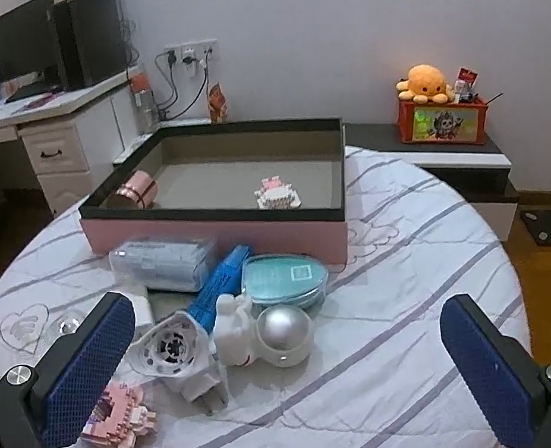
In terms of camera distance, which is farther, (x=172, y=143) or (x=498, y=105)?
(x=498, y=105)

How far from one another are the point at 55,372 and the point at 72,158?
1.312 meters

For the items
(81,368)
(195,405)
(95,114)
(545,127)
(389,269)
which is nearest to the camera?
(81,368)

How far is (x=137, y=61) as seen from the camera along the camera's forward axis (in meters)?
1.452

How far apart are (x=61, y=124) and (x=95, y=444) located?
1.191m

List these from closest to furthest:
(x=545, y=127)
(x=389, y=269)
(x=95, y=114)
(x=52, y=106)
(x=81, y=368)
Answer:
(x=81, y=368) < (x=389, y=269) < (x=52, y=106) < (x=95, y=114) < (x=545, y=127)

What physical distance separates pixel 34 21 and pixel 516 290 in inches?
74.58

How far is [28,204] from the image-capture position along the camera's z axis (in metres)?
2.024

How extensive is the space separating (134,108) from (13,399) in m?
1.578

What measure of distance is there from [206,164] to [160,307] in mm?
276

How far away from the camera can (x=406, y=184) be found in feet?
1.422

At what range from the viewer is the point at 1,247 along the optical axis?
1644 mm

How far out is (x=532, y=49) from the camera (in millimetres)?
1131

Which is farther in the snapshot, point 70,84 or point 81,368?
point 70,84

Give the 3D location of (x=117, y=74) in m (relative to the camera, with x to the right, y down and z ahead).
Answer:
(-0.670, -0.614, 1.344)

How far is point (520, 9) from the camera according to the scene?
105.1 cm

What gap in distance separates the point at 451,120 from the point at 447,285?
1100 mm

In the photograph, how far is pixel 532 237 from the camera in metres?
1.332

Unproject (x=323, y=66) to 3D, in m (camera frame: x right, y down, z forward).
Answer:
(0.191, -0.623, 1.360)

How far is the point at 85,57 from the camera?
1152 millimetres

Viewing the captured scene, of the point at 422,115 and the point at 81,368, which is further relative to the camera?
the point at 422,115

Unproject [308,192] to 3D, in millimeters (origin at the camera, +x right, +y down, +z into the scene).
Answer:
(39, -38, 440)

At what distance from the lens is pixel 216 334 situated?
0.757ft
